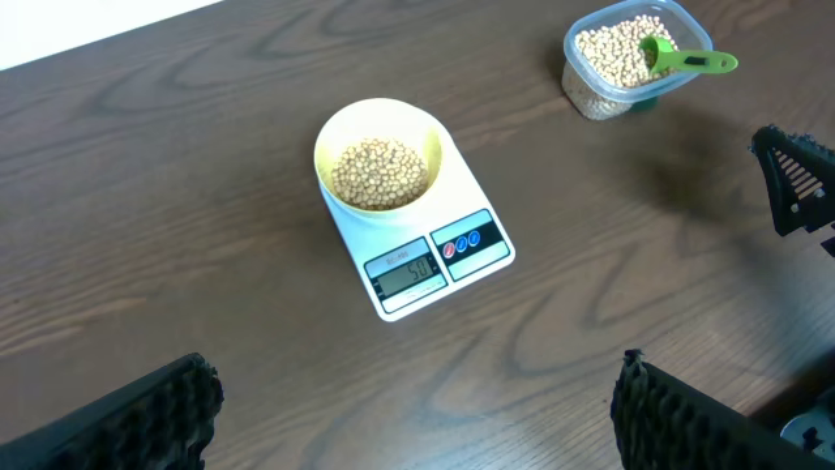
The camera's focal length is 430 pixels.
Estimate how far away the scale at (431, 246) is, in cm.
41.6
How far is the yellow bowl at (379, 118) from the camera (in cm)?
40.6
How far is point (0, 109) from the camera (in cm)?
47.8
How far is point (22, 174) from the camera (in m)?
0.451
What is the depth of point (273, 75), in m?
0.513
